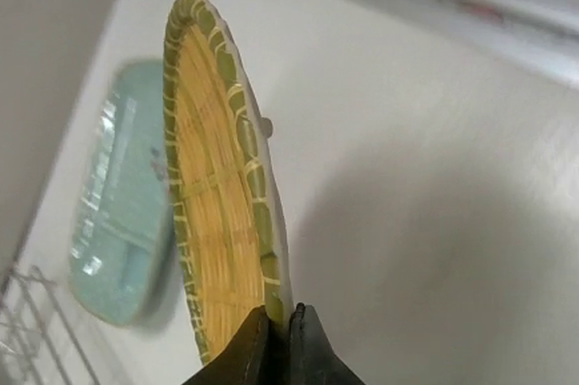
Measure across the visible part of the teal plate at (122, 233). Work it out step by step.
True size ≈ 22.0 cm
Edge pixels: (106, 320), (156, 60)
Size in pixels = √((156 - 106)² + (320 - 60)²) = 265 px
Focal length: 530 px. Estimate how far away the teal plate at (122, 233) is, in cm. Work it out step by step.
Distance = focal length × true size / size in pixels = 530 × 22.0 / 265 = 44.0 cm
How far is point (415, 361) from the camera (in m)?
0.276
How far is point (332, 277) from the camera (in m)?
0.317
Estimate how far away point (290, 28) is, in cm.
36.3
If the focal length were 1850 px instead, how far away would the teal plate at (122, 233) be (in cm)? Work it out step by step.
Distance = focal length × true size / size in pixels = 1850 × 22.0 / 265 = 153.6 cm
